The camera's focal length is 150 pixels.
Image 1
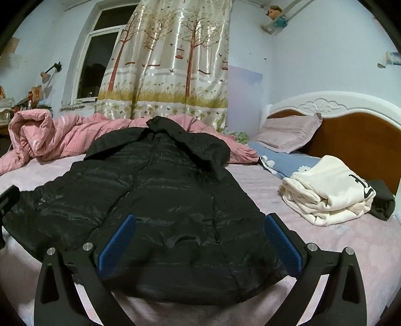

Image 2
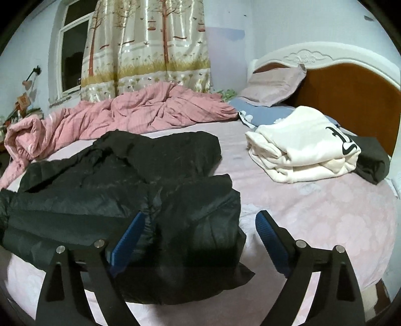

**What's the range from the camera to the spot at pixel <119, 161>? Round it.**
roughly 0.35 metres

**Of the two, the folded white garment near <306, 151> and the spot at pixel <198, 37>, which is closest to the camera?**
the folded white garment near <306, 151>

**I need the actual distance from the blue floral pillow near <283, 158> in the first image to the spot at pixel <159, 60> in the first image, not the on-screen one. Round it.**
roughly 1.25 metres

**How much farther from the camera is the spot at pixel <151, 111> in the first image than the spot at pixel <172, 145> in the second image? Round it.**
0.88 metres

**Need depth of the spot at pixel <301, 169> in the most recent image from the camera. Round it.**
roughly 0.27 metres

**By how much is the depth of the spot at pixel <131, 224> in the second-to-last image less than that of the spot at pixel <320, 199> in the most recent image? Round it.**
0.11 metres

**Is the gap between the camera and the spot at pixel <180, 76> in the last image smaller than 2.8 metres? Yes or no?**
yes

